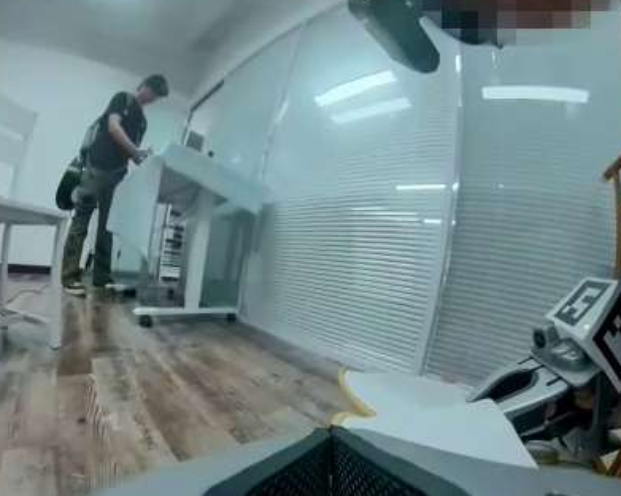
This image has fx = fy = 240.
**closest to cam between point column 343, row 236 and point column 118, row 298? Tell me briefly.**
Looks like point column 343, row 236.

**what depth is point column 499, row 166 at
A rough figure will do. Tell me briefly.**
Depth: 71 cm.

**For this image, determine the depth of point column 126, row 131. A rough figure will do. Tell me briefly.**
155 cm or so.

**which one closer to camera, point column 250, row 274 or point column 512, row 210? Tell me briefly.**
Point column 512, row 210 is closer.

**Along the viewing direction, how far away is point column 169, row 317? A rough figure will do. Tell me briefly.**
Somewhere near 115 cm.

**In three-dimensional space, how far apart are point column 250, row 274 and point column 512, row 210? A rough figure will do. Tell me briefly.**
Estimated: 128 cm.

